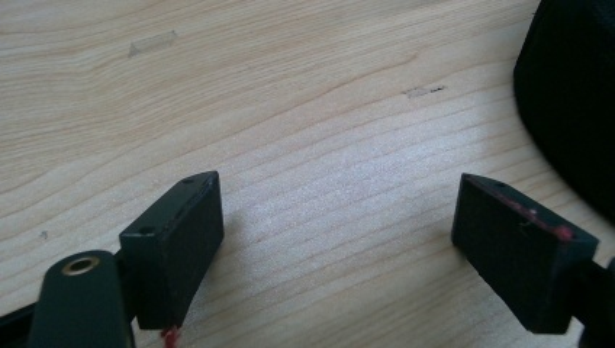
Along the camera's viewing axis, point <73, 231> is 10 centimetres out.
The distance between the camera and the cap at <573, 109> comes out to 11 centimetres.
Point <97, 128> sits 12 centimetres from the camera.
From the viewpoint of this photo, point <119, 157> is 12 centimetres away.
